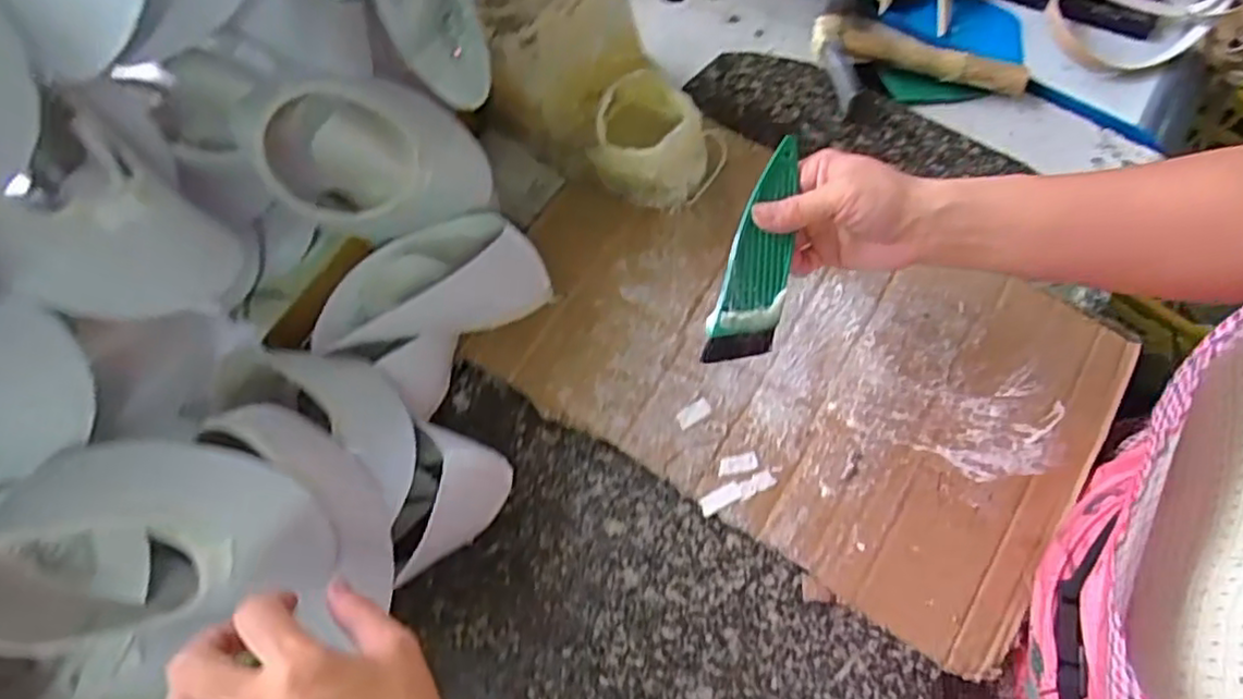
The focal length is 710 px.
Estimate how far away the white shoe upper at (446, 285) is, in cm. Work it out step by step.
Edge pixels: (311, 346), (541, 259)
Real size parallel to the image plane ~ 17.2 cm
Size in pixels = sqrt((541 - 311)**2 + (346 - 259)**2) = 246 px
Depth = focal length * real size / size in pixels = 710 * 17.2 / 246 = 49.6 cm
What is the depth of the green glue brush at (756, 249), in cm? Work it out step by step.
Edge pixels: (791, 136), (725, 362)
Real size parallel to the image plane ~ 13.7 cm
Size in pixels = sqrt((791 - 725)**2 + (362 - 136)**2) = 235 px
Depth = focal length * real size / size in pixels = 710 * 13.7 / 235 = 41.4 cm
